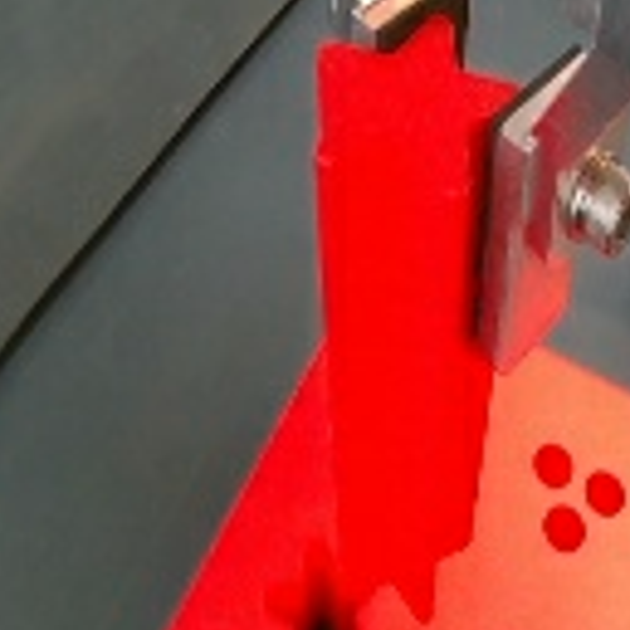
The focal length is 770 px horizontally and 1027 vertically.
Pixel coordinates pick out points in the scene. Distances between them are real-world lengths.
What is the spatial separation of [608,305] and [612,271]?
19 mm

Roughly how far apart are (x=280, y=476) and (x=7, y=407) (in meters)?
0.15

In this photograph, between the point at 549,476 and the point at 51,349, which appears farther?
the point at 51,349

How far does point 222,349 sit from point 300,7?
21.3 cm

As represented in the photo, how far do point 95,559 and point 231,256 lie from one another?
136mm

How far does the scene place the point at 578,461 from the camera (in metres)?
0.27

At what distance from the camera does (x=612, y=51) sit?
10.1 centimetres

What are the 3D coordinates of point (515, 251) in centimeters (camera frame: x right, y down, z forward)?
(3.2, -0.8, 12.0)

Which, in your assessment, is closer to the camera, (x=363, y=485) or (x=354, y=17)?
(x=354, y=17)

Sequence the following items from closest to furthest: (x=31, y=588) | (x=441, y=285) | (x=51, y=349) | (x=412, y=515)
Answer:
(x=441, y=285) → (x=412, y=515) → (x=31, y=588) → (x=51, y=349)

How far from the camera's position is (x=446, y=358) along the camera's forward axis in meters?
0.13

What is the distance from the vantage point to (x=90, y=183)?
40.6 centimetres

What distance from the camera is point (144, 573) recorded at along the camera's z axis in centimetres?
31.6

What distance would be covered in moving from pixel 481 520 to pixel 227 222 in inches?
8.02

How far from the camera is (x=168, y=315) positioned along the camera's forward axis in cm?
38.5

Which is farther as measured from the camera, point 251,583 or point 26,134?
point 26,134

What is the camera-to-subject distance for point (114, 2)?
42.4 cm

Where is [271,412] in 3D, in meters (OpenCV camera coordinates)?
(-0.019, 0.034, 0.353)

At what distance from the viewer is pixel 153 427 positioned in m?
0.35

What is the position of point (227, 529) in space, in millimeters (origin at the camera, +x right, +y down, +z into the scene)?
(-30, 57, 269)

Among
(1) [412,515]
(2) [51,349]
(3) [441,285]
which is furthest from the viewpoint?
(2) [51,349]

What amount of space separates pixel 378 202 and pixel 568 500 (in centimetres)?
17.9

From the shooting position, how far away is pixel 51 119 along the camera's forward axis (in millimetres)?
396
